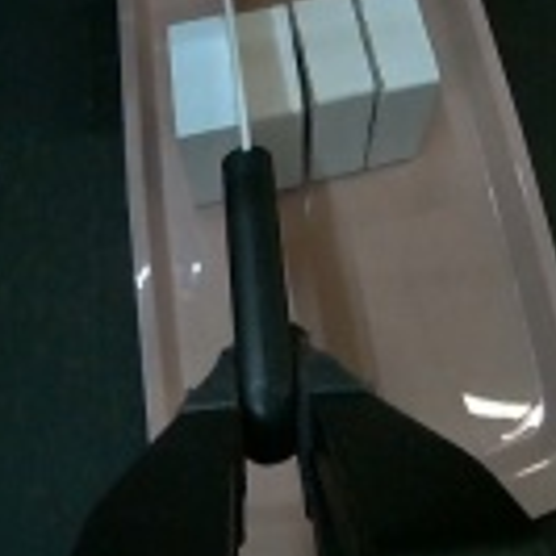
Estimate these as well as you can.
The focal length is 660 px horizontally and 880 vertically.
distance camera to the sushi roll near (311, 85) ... 0.218m
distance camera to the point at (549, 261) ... 0.235m
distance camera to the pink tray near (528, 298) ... 0.238m
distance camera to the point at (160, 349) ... 0.226m
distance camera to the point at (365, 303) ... 0.239m
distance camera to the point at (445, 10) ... 0.282m
